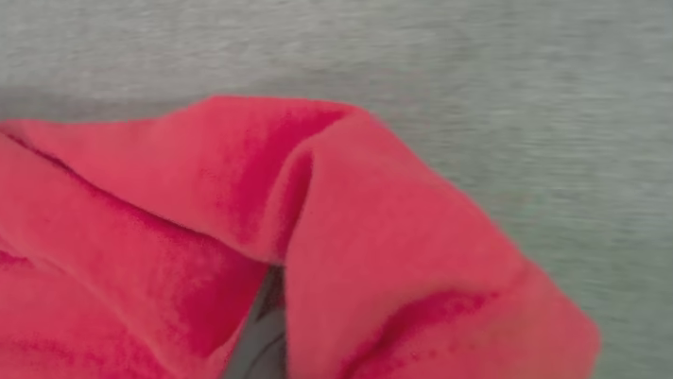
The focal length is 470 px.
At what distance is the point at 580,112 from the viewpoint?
153 millimetres

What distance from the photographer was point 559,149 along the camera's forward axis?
0.502 ft

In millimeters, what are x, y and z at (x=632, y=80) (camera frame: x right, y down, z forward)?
(94, -35, 151)

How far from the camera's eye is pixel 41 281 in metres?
0.175

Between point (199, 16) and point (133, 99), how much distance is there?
0.141 feet

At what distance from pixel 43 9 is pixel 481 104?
0.192m

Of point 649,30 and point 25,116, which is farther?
point 25,116

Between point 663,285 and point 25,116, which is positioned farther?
point 25,116

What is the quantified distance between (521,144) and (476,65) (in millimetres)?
30

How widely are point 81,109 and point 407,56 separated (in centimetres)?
13.5

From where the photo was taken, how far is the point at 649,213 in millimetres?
147

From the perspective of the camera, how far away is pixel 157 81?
0.596 ft

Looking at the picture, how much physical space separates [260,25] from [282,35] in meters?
0.010

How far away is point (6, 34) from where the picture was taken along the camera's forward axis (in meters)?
0.203

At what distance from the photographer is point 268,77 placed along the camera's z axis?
0.172 metres

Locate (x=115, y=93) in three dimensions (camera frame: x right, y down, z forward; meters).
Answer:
(-0.091, -0.040, 0.186)

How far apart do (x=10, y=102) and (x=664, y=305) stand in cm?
25.8

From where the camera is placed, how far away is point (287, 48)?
17.2 cm

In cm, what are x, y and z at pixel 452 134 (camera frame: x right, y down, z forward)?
(3.9, -1.9, 15.9)

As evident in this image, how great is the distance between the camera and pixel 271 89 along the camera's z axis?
6.77 inches
